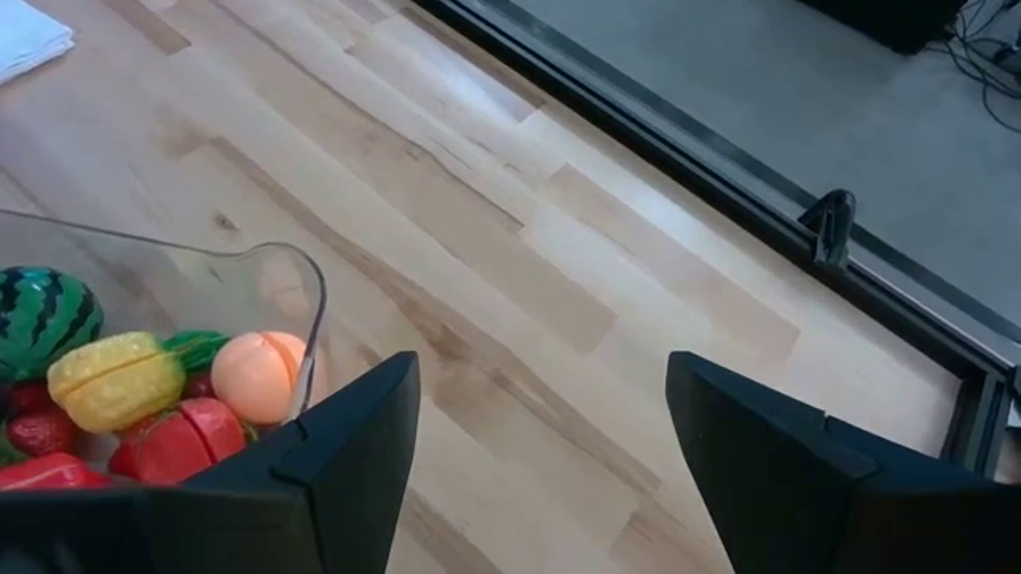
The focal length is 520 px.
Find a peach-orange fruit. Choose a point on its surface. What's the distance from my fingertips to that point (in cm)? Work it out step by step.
Where the fingertips would meet: at (558, 374), depth ≈ 10.9 cm
Peach-orange fruit: at (259, 370), depth ≈ 27.0 cm
Forward = object depth - fingertip depth = 27.0 - 10.9 = 16.1 cm
Right of the fingertips ≈ -14.0 cm
Down from the fingertips ≈ 2.6 cm
Total distance = √(forward² + right² + down²) = √(16.1² + (-14.0)² + 2.6²) = 21.5 cm
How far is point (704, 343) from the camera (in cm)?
36.9
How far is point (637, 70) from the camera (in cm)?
187.7
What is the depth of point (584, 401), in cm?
33.6
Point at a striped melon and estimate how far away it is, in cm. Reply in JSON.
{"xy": [40, 321], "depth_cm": 25.7}
